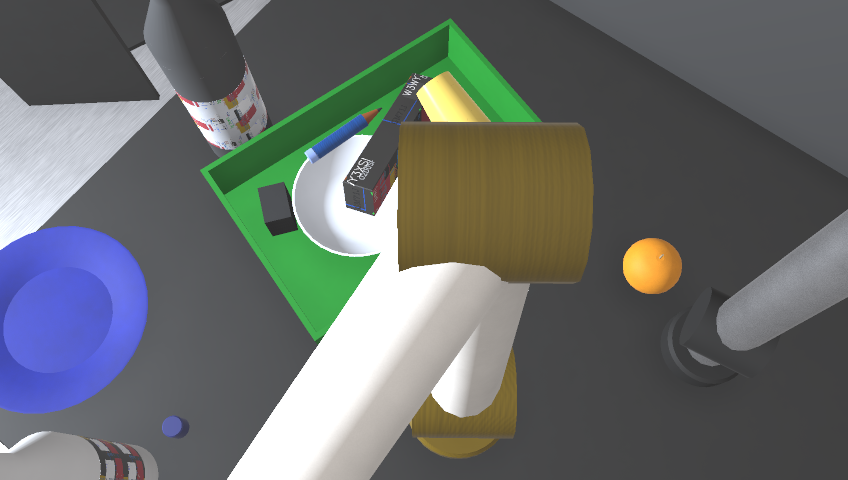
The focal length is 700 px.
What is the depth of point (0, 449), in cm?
145.3
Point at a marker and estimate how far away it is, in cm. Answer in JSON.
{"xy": [340, 136], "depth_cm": 87.2}
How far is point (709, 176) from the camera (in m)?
0.926
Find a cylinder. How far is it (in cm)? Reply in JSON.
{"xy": [175, 427], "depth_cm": 79.7}
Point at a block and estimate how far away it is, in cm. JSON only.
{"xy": [277, 209], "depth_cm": 86.0}
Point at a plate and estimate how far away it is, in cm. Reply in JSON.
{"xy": [66, 317], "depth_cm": 86.3}
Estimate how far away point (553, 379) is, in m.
0.836
